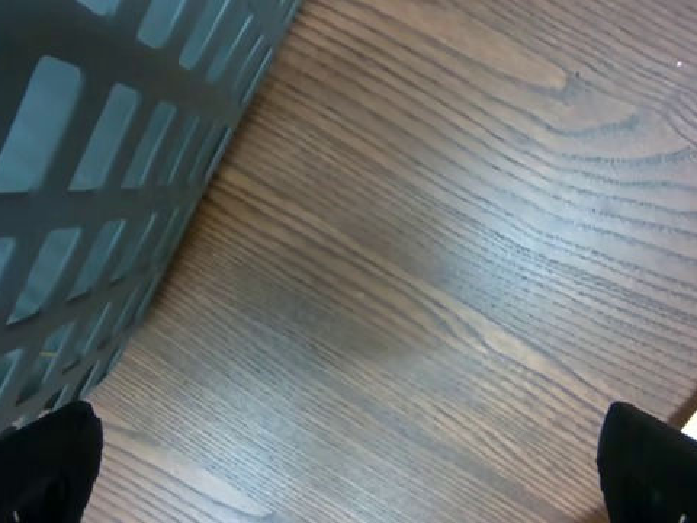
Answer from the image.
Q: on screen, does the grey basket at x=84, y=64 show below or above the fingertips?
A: above
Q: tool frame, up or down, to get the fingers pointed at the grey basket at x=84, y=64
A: up
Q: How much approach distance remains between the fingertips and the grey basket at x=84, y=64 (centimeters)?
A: 2.6 centimeters
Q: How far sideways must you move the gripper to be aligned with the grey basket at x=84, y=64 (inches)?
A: left 1.9 inches
